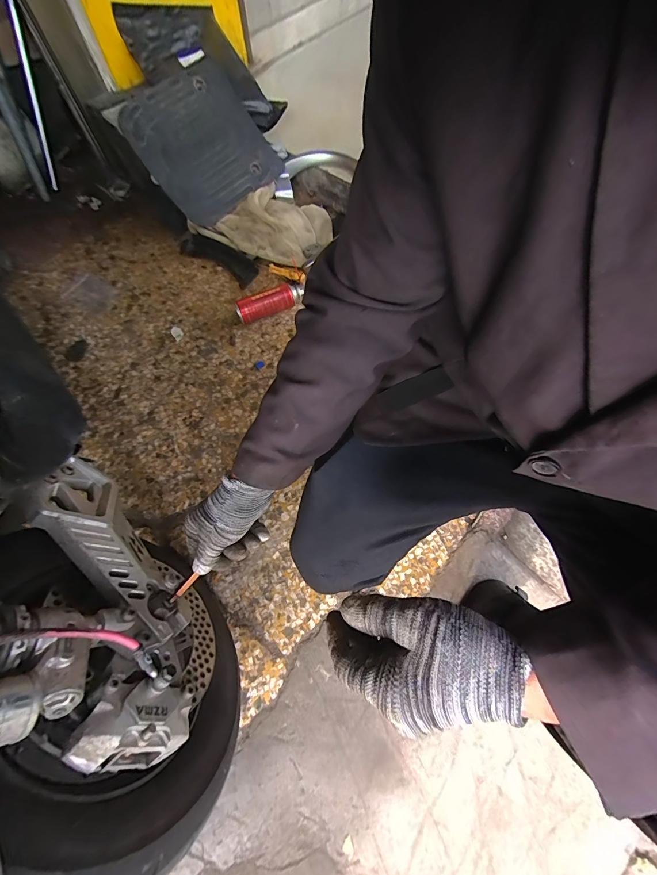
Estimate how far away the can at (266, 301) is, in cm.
87.9
